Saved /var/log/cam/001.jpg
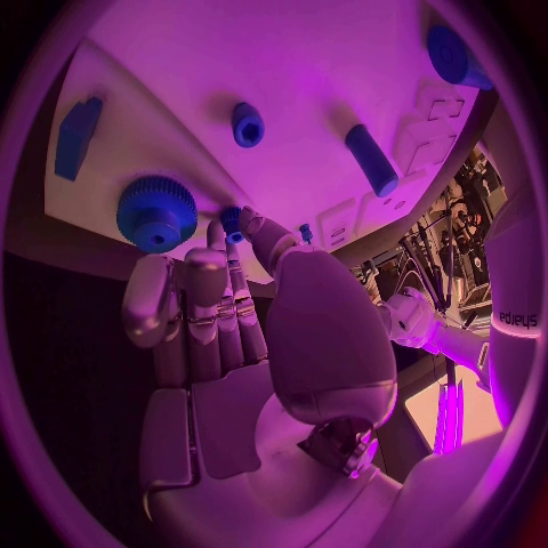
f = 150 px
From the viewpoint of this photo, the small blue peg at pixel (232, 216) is 119 millimetres away.
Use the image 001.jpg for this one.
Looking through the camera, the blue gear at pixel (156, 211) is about 78 millimetres away.
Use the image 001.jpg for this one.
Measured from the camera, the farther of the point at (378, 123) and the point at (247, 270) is the point at (247, 270).
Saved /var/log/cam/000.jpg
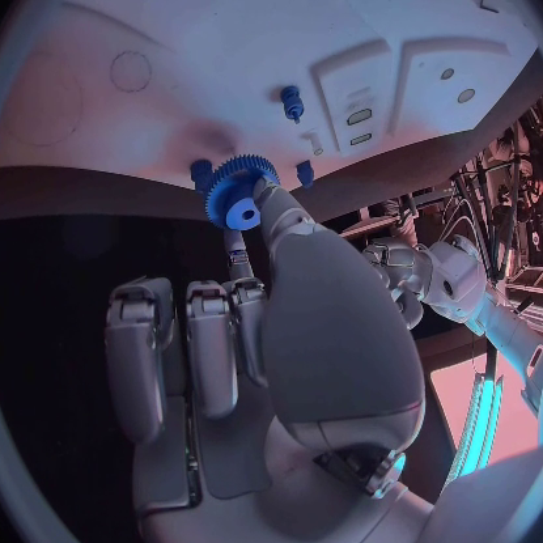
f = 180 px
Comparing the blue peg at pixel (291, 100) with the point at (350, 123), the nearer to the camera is the blue peg at pixel (291, 100).
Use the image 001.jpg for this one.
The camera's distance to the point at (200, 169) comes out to 83 millimetres.
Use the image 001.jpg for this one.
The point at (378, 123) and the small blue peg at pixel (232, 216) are 123 millimetres apart.
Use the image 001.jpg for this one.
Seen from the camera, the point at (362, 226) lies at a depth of 233 millimetres.
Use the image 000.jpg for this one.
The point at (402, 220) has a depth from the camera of 1200 millimetres.
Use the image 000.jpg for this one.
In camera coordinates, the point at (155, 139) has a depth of 101 millimetres.
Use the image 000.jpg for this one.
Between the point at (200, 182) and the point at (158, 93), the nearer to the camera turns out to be the point at (158, 93).
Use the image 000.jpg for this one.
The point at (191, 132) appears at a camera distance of 110 millimetres.
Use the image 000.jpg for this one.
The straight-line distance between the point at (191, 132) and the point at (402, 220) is 1607 millimetres.
